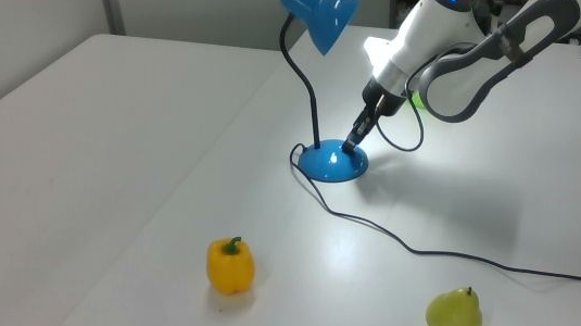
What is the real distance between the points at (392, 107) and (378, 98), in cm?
3.0
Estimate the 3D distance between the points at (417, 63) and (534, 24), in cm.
21.9
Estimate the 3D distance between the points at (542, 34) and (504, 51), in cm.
5.5
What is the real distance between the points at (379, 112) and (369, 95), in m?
0.035
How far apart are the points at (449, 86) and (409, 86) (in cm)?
13.9
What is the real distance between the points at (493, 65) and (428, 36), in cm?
13.6
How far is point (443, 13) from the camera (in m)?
1.031
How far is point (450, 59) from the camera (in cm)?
101.7
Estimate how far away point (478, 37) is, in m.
1.060
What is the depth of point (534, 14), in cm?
92.1
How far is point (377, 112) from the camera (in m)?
1.179
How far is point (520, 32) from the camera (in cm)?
93.5
